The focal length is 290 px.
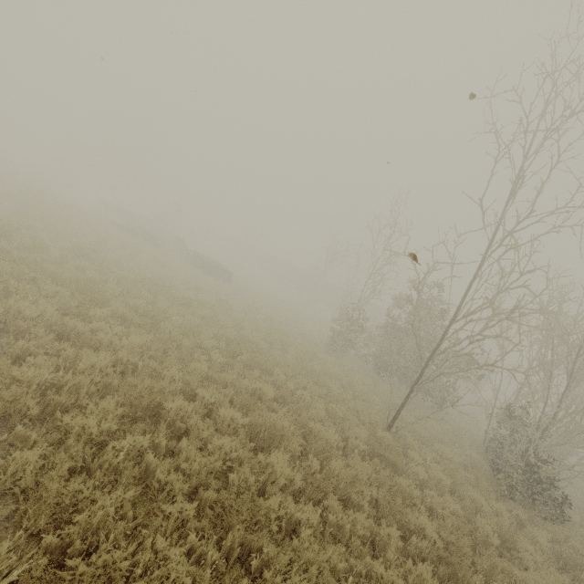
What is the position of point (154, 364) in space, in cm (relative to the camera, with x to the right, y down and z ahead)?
(-339, 179, 720)

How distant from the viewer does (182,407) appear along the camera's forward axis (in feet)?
18.8

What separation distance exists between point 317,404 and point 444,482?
13.5ft

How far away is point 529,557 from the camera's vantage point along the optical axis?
6.77m

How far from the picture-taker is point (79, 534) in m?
3.15

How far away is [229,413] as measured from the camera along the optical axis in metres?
6.20

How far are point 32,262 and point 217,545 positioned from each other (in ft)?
31.9

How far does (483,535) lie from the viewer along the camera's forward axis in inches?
259

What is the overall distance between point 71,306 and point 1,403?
4622mm

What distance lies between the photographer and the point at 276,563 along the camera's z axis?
3.84 m

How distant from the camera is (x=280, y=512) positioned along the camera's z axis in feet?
15.0

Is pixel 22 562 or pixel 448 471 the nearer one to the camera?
pixel 22 562

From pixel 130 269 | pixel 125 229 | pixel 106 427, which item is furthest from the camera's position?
pixel 125 229

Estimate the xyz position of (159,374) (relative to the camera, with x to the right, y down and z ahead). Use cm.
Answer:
(-315, 196, 693)

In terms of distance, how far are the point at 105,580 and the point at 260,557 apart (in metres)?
1.86

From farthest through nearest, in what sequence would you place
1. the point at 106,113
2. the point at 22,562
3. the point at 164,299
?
the point at 106,113 > the point at 164,299 > the point at 22,562

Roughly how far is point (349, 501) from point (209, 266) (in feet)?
73.1

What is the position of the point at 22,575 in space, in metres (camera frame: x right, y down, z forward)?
(-2.48, 2.60, 2.68)

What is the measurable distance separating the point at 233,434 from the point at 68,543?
3352 millimetres

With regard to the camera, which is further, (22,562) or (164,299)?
(164,299)

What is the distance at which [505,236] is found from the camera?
348 inches

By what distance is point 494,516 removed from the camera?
27.6ft

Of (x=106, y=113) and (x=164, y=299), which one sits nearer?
(x=164, y=299)
